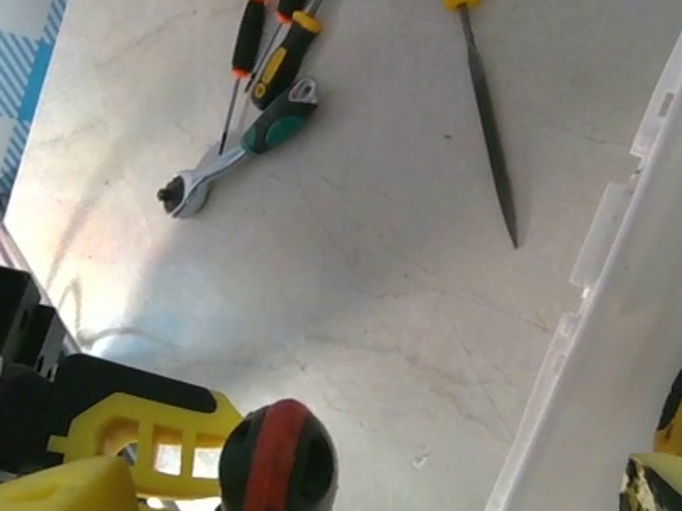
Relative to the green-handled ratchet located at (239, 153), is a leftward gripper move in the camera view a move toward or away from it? toward
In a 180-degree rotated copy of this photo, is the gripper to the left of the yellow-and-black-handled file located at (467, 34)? no
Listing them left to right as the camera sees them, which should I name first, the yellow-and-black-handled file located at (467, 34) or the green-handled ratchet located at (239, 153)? the green-handled ratchet
